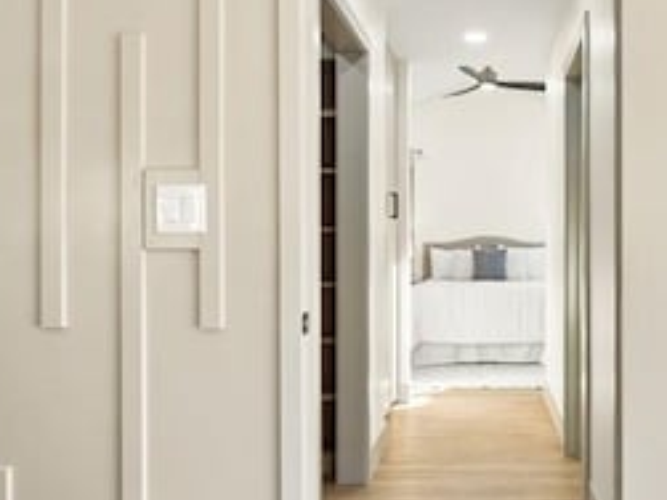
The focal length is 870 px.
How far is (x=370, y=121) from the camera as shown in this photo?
4388 mm

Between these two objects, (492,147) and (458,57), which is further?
(492,147)

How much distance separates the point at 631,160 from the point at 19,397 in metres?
1.67

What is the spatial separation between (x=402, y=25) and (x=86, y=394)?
11.7ft

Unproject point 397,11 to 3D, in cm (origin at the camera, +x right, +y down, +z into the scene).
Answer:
(38, -136, 501)

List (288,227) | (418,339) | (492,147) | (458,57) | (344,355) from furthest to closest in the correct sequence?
(492,147)
(418,339)
(458,57)
(344,355)
(288,227)

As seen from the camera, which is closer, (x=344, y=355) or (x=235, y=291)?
(x=235, y=291)

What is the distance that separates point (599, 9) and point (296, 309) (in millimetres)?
1827

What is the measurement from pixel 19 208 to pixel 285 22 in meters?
0.84

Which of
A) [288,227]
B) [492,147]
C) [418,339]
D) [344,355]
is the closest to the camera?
[288,227]

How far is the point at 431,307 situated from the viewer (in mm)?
7518

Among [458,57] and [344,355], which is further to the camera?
[458,57]

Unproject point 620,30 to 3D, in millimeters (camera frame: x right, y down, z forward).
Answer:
(713, -546, 2076)

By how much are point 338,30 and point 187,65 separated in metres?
1.59

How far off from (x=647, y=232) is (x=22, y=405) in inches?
65.1

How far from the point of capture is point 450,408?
18.9 feet

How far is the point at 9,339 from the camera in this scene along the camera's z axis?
242 centimetres

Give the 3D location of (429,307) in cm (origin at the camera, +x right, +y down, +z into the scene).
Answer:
(85, 50, 753)

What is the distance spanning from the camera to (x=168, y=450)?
2351 mm

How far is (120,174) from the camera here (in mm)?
2372

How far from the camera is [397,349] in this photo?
235 inches

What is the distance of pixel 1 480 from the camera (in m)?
2.40

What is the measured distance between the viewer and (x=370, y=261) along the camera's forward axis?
4.32 metres
